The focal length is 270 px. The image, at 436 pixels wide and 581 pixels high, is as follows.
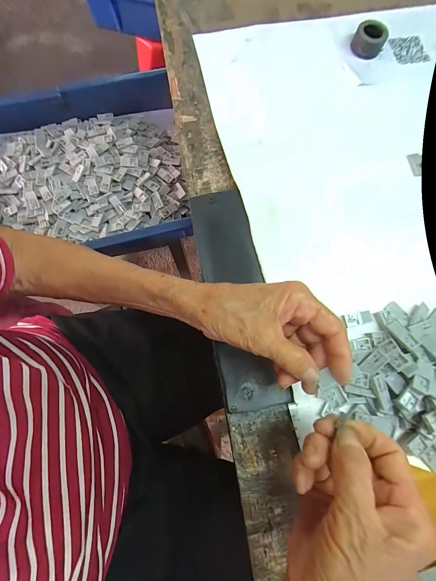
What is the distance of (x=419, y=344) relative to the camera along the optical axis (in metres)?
0.245

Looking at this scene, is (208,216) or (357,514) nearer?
(357,514)

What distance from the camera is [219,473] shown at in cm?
50.8

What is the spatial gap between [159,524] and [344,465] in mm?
445

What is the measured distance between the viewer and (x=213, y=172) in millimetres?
301

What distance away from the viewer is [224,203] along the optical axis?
0.286 metres

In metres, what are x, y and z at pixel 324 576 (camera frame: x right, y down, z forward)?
(0.054, 0.144, 0.137)

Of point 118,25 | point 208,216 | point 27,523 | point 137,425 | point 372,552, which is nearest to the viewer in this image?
point 372,552

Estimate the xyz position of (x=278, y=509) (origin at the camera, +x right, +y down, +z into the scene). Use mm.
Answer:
(52, 186, 231)

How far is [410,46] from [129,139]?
1.382 ft

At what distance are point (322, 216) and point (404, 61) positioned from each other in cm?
21.0

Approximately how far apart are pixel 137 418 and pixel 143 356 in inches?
2.96

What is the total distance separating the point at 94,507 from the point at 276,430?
0.167 metres

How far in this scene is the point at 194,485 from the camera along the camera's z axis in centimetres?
49.7

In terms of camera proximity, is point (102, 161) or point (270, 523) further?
point (102, 161)

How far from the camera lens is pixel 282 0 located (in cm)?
36.3

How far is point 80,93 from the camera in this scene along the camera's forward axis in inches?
18.12

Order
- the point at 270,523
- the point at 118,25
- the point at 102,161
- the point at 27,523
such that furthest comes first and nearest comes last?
the point at 118,25
the point at 102,161
the point at 270,523
the point at 27,523

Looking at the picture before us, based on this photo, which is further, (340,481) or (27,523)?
(27,523)

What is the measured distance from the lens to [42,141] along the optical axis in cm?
47.4

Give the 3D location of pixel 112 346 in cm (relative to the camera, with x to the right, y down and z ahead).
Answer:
(-12.9, 6.9, 33.2)

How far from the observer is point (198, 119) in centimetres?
31.8

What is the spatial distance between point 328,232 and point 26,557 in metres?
0.522
